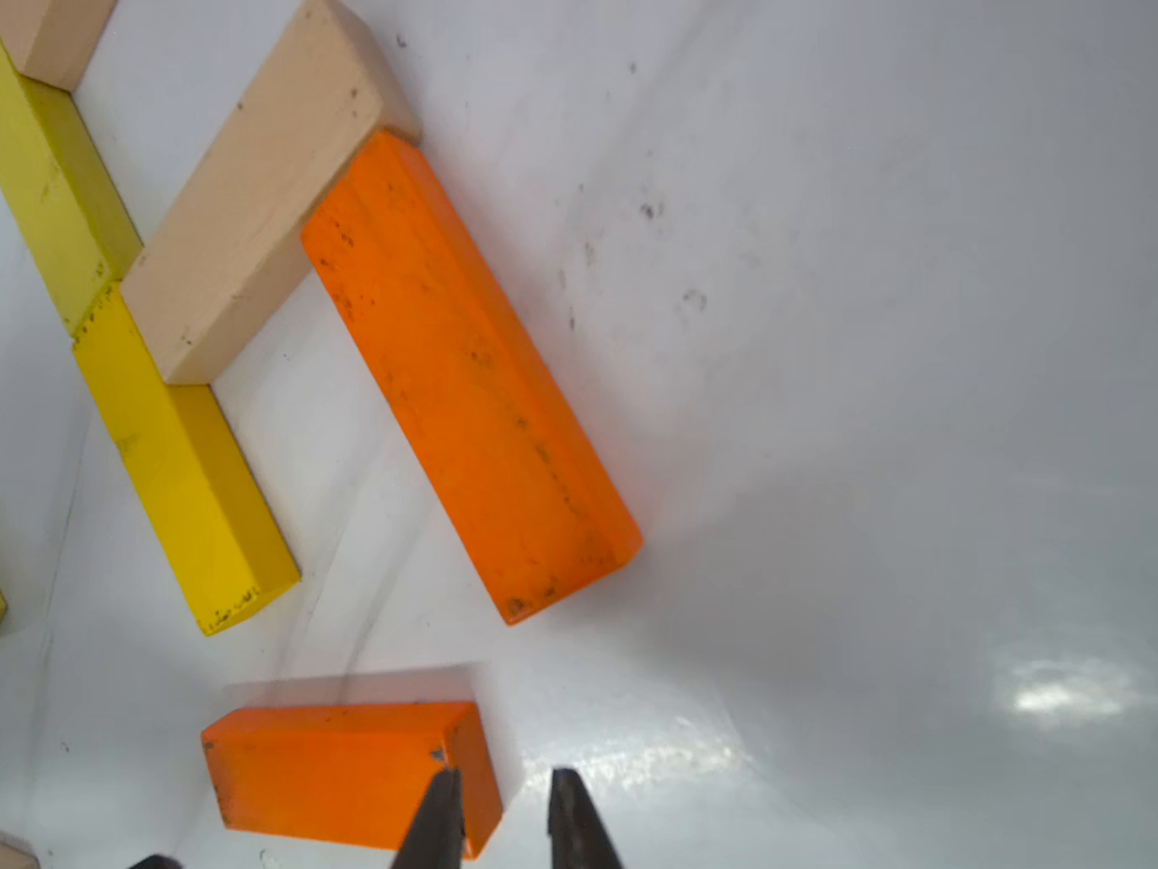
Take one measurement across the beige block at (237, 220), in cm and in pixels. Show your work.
True size ≈ 8.8 cm
Opposite edges: (142, 336), (379, 49)
Apparent size = sqrt((379 - 142)^2 + (336 - 49)^2) = 372 px
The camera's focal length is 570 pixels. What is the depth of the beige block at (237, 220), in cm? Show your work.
Distance from the camera = focal length * true size / apparent size = 570 * 8.8 / 372 = 13.5 cm
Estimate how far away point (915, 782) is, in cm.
9.5
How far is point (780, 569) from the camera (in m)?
0.100
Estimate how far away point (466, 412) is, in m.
0.107
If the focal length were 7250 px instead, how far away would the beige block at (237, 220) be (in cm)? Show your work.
Distance from the camera = focal length * true size / apparent size = 7250 * 8.8 / 372 = 171.5 cm
